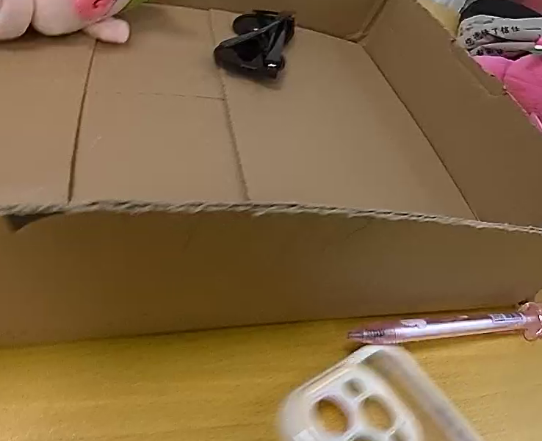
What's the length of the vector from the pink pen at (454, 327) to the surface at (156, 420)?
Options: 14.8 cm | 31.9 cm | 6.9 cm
14.8 cm
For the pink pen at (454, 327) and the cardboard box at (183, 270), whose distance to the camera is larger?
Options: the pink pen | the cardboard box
the pink pen
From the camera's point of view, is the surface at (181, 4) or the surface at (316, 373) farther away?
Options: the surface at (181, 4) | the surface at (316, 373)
the surface at (181, 4)
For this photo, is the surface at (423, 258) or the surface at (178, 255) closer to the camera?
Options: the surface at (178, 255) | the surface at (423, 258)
the surface at (178, 255)
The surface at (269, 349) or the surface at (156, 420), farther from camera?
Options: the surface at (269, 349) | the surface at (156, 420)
the surface at (269, 349)
